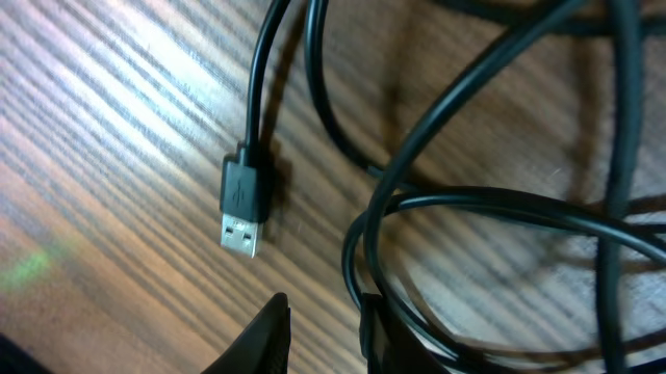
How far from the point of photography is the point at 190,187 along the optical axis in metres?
0.11

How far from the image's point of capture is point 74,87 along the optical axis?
107mm

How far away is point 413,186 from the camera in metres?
0.09

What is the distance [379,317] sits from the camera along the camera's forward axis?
0.08 m

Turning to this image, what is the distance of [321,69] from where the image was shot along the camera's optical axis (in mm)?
82

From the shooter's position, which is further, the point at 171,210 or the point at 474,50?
the point at 171,210

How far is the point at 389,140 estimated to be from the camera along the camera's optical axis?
0.09m

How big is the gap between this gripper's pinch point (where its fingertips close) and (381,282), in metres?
0.02

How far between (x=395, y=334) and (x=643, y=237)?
5.9cm

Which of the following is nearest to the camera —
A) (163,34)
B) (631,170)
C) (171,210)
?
(631,170)

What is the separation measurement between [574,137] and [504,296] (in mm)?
46

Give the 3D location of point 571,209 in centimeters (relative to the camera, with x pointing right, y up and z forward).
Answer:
(5.5, -0.5, 7.6)

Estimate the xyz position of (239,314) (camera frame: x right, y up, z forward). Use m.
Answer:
(-0.033, -0.048, 0.125)

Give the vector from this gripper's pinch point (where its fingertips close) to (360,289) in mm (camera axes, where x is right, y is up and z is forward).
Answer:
(10, 3, 11)

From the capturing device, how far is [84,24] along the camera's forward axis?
9.7cm

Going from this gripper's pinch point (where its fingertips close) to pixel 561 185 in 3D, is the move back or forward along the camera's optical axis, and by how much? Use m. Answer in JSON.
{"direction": "back", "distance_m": 0.017}

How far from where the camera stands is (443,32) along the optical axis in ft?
0.24

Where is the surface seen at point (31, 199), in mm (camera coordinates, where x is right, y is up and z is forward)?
(-120, -5, 135)

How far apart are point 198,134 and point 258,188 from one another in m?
0.03

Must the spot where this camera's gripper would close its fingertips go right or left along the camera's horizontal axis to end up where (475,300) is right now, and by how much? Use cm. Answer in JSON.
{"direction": "right", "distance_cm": 4.1}

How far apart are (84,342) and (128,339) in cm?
3.3

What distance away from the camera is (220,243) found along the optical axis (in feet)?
0.38

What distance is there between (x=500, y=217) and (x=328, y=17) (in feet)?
0.21

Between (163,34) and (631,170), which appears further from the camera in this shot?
(163,34)

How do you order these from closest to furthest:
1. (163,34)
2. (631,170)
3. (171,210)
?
(631,170) < (163,34) < (171,210)

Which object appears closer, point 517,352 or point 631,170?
point 631,170

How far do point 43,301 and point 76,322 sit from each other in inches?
0.76
